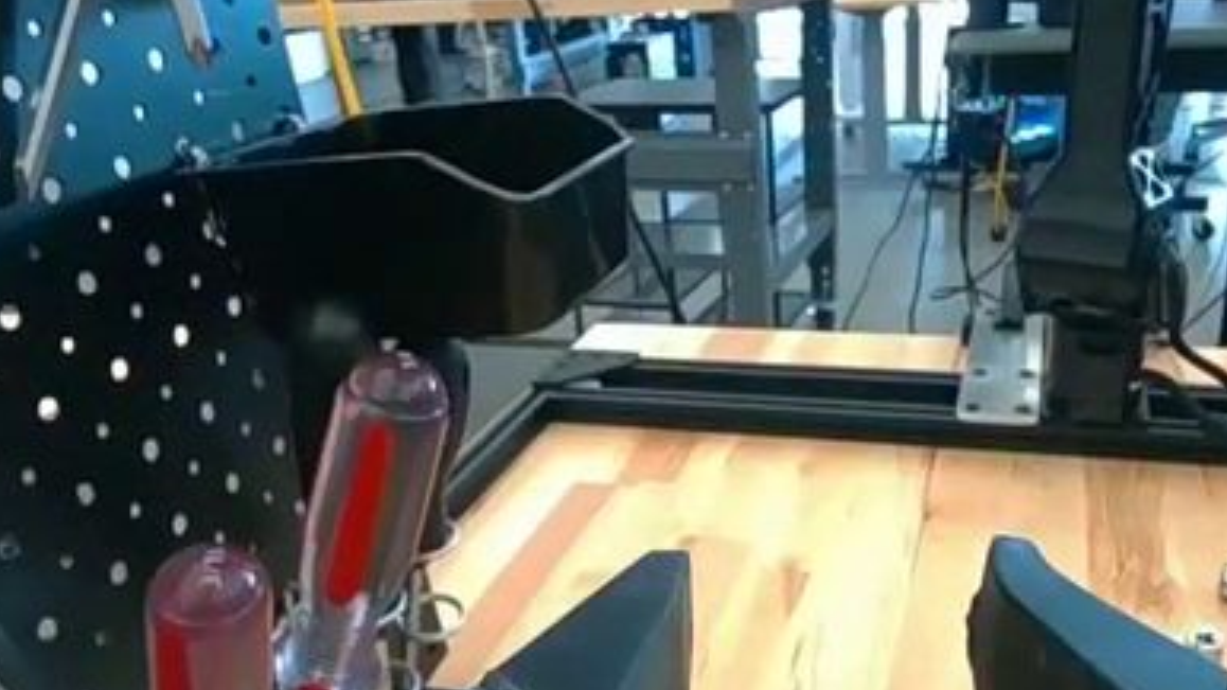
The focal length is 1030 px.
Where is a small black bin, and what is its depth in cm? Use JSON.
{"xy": [433, 214], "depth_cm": 27.4}
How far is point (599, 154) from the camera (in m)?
0.345
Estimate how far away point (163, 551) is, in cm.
30.5
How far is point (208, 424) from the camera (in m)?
0.321
